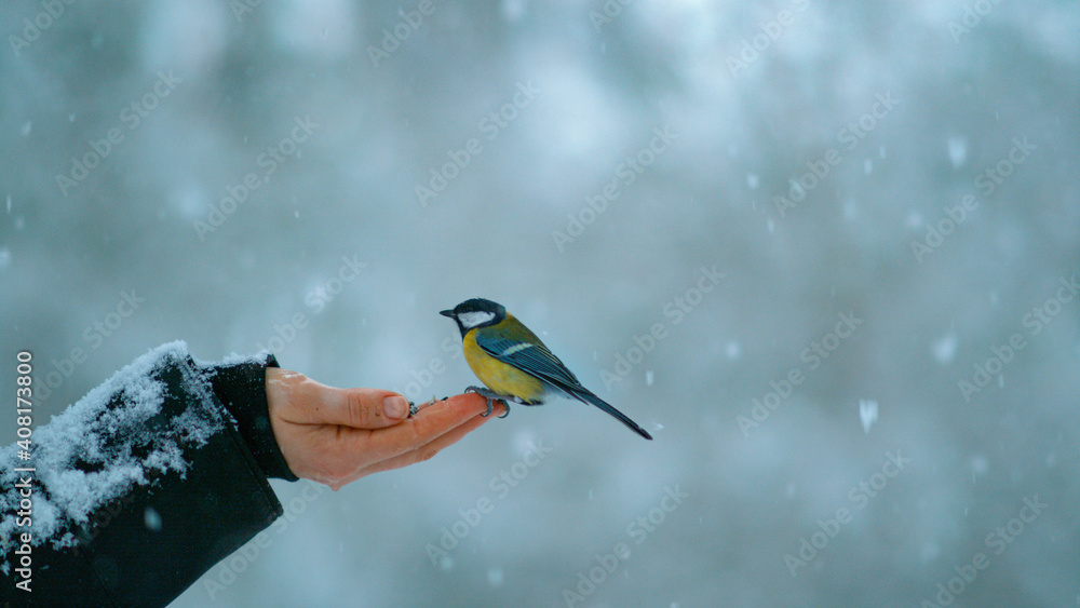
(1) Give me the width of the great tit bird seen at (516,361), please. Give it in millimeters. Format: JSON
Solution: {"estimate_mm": 54}
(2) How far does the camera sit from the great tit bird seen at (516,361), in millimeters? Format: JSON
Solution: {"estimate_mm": 464}
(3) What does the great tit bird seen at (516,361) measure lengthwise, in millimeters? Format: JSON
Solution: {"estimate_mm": 140}
